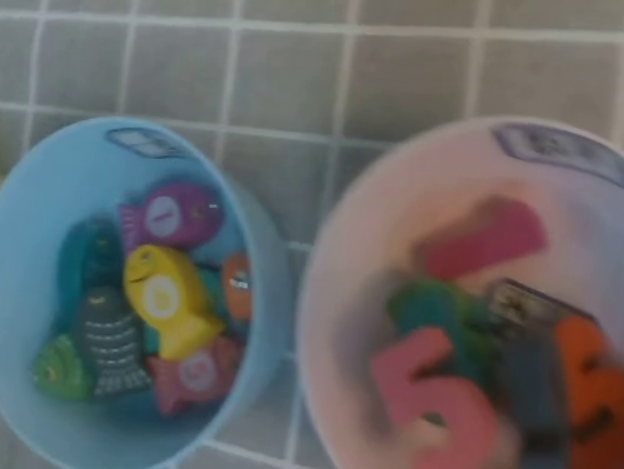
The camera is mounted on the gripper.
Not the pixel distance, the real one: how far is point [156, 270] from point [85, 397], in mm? about 54 millimeters
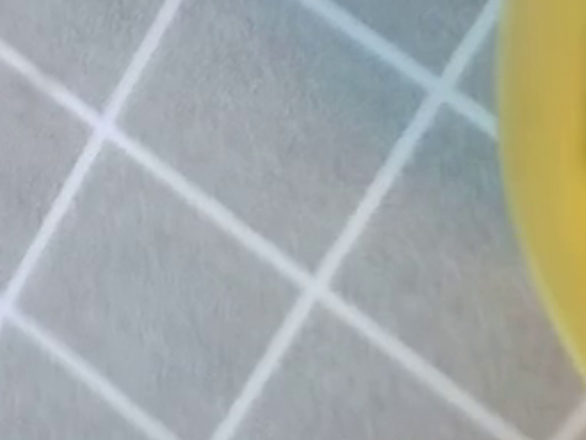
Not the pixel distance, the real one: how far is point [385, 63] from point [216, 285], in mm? about 48 millimeters
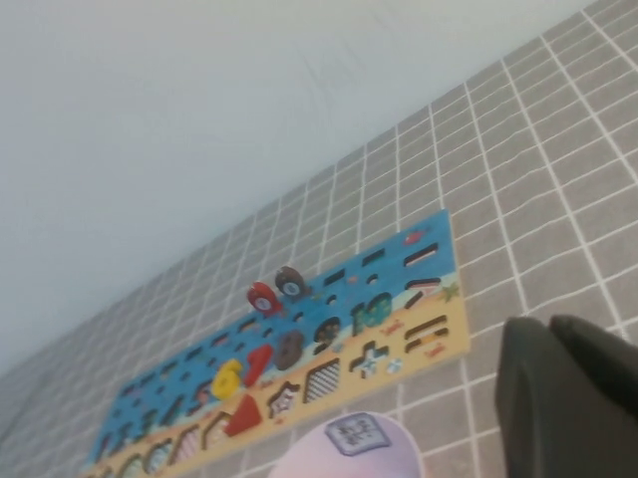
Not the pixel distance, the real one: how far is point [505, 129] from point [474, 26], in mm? about 155 millimeters
